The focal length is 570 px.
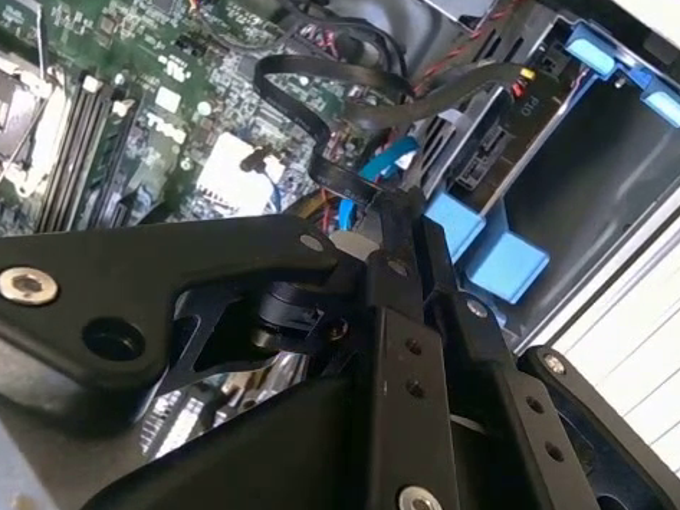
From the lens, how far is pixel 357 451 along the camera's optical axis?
7.3 cm

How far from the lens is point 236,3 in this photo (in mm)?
327

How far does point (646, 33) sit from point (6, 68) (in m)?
0.358

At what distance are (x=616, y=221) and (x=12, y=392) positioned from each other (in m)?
0.210

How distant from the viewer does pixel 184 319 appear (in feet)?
0.314

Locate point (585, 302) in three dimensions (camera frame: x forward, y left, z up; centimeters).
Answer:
(21.2, -9.4, -1.8)

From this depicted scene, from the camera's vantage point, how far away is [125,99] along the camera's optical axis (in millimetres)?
356

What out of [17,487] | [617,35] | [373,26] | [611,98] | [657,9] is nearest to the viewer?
[17,487]

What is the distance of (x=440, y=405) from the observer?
83 mm

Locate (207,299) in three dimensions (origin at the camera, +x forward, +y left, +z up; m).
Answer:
(0.094, 0.021, -0.007)

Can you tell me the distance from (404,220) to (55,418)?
99mm

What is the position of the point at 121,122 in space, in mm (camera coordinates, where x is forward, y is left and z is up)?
(361, 134, 82)

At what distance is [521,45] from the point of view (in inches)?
8.02

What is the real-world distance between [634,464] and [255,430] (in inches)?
2.55

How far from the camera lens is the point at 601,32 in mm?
177

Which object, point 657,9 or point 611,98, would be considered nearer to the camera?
point 657,9

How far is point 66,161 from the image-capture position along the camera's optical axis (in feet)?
1.267

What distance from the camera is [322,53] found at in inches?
12.73

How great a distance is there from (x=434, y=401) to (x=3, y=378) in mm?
55

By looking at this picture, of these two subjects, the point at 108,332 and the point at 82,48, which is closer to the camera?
the point at 108,332

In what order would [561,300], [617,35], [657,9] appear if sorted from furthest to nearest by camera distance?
1. [561,300]
2. [617,35]
3. [657,9]

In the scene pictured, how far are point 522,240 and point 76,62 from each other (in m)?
0.294
